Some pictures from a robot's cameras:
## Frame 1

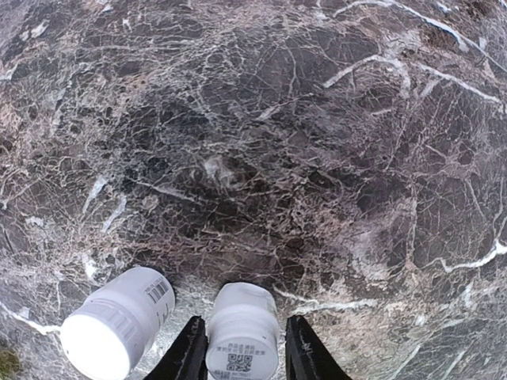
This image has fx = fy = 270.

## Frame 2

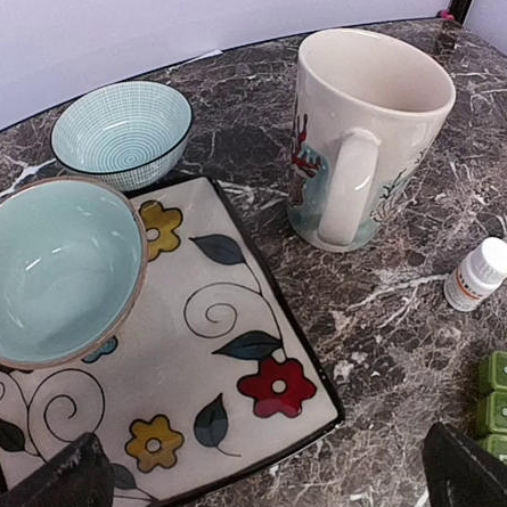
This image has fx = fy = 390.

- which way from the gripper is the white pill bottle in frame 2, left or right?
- right
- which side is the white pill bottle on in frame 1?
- left
